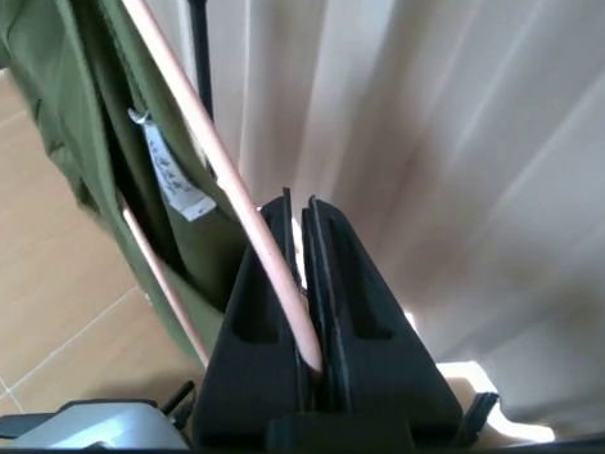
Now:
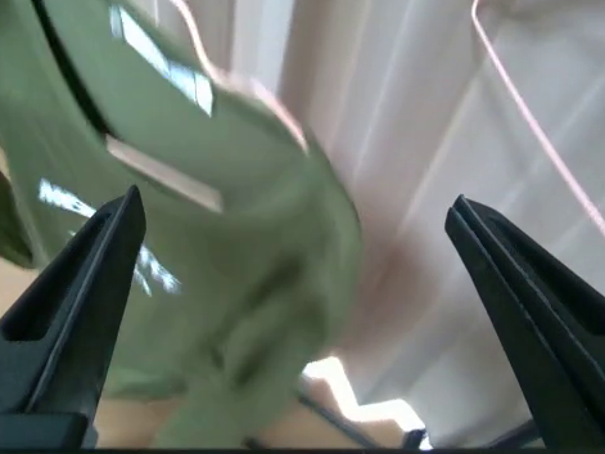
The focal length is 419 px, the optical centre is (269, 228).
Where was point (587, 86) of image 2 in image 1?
out of view
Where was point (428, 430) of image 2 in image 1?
[501, 395]
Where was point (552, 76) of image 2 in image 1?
out of view
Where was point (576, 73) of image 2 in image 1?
out of view
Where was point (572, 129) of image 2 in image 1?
out of view
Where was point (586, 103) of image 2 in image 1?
out of view
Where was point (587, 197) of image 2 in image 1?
out of view
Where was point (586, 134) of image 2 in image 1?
out of view
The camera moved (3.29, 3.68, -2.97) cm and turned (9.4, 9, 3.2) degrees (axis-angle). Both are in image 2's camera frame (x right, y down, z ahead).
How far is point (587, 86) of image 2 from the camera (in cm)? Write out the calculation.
In image 1: out of view, so can't triangulate
Depth ≈ 41.7 cm
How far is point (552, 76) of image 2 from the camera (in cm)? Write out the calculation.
In image 1: out of view, so can't triangulate
Depth ≈ 42.3 cm
